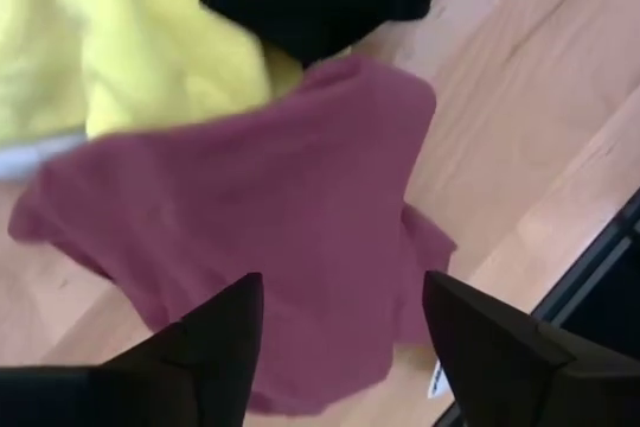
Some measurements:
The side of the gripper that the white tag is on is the right.
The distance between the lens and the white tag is 219 millimeters.
